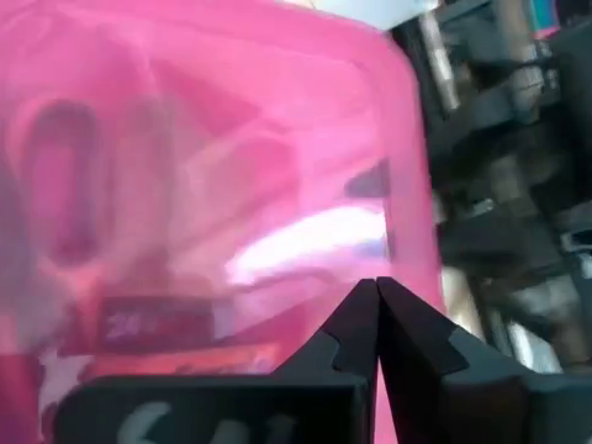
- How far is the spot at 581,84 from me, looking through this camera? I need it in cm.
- About 12.8 cm.
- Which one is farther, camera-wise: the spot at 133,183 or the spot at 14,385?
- The spot at 133,183 is more distant.
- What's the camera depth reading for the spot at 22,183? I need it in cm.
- Depth: 16.3 cm.
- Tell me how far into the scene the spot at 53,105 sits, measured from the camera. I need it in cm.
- 17.3 cm, roughly.
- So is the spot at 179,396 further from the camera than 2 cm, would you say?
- Yes.
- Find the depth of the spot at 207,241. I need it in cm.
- Approximately 20.5 cm.
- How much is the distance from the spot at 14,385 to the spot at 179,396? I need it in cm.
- ~14.5 cm
